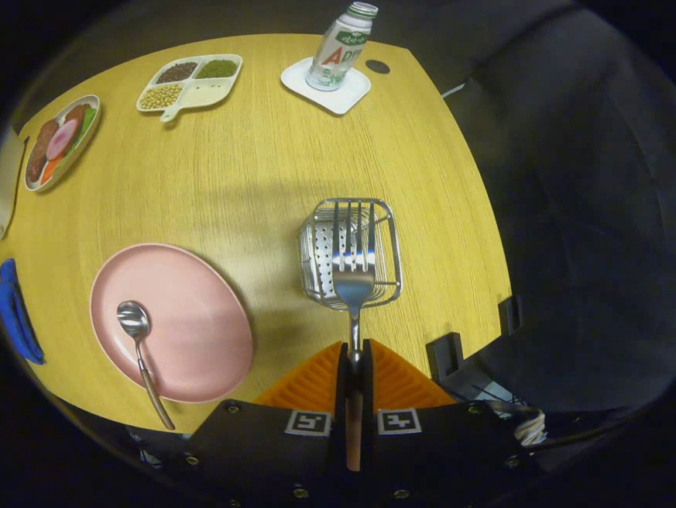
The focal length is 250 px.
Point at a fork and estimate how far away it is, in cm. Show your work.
Location: (354, 290)
Opposite edges: (334, 287), (373, 287)
Size in the image = 373 - 334 = 39 px
True size: about 2.1 cm
Depth = focal length * true size / size in the image = 250 * 2.1 / 39 = 13.5 cm
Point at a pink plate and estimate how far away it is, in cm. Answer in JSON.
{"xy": [199, 340], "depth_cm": 22.2}
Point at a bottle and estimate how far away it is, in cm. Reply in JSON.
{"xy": [330, 65], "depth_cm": 28.9}
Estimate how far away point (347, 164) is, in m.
0.345
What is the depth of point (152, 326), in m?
0.202
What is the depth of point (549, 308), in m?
0.626
